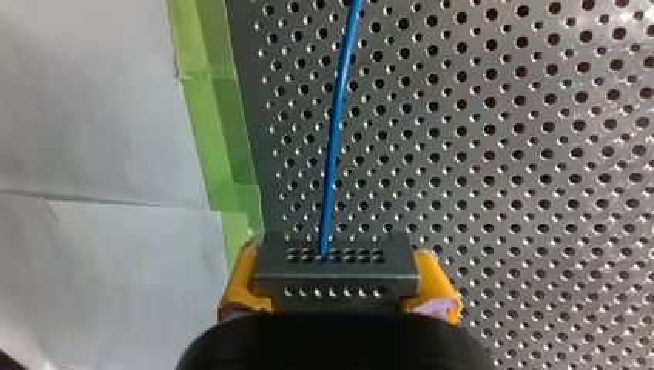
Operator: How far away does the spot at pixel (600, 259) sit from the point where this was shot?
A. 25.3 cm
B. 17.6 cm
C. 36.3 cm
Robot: C
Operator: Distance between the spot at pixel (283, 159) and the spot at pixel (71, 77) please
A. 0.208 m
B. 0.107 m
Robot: A
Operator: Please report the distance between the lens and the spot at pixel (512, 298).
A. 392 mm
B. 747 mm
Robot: A
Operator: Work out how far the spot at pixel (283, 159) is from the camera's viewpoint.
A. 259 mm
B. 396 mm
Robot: B
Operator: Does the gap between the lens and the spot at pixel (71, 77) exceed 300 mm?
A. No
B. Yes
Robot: B
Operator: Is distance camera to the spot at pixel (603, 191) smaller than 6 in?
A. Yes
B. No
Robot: B
